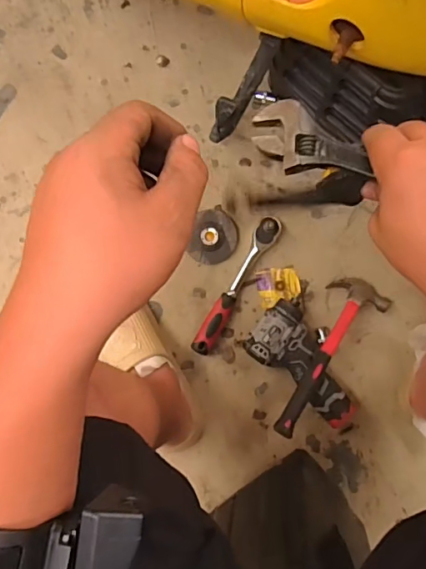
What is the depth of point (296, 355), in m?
0.780
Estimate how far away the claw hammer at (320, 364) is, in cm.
78.9
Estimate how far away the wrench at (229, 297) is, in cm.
82.6
